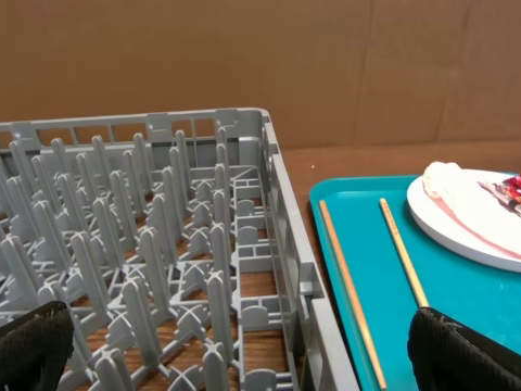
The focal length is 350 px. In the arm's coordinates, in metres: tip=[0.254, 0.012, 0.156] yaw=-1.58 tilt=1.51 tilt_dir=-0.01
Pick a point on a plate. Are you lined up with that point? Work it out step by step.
Plate: at (446, 227)
Where the gripper would land if it went straight down: below the image
Offset right in the image ~ 0.207 m
Offset up in the image ~ 0.231 m
Image right, in the arm's axes = (cos(yaw), sin(yaw)) = (cos(-1.58), sin(-1.58)) = (-0.009, -1.000)
Image up, in the arm's axes = (-sin(yaw), cos(yaw)) = (1.000, -0.009)
Move = offset right * image right + offset up * image up = 0.207 * (-0.009, -1.000) + 0.231 * (1.000, -0.009) = (0.229, -0.209) m
Target = tip + move = (0.254, 0.012) + (0.229, -0.209) = (0.483, -0.197) m
Distance to move = sqrt(0.229**2 + (-0.209)**2) = 0.310 m
Lined up (within 0.02 m)? 0.310 >= 0.02, so no
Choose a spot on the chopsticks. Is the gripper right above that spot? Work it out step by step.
Chopsticks: at (352, 293)
Where the gripper would land if it went straight down: below the image
Offset right in the image ~ 0.095 m
Offset up in the image ~ 0.167 m
Image right, in the arm's axes = (cos(yaw), sin(yaw)) = (cos(-1.58), sin(-1.58)) = (-0.009, -1.000)
Image up, in the arm's axes = (-sin(yaw), cos(yaw)) = (1.000, -0.009)
Move = offset right * image right + offset up * image up = 0.095 * (-0.009, -1.000) + 0.167 * (1.000, -0.009) = (0.166, -0.097) m
Target = tip + move = (0.254, 0.012) + (0.166, -0.097) = (0.420, -0.085) m
Distance to move = sqrt(0.166**2 + (-0.097)**2) = 0.192 m
Lined up (within 0.02 m)? 0.192 >= 0.02, so no
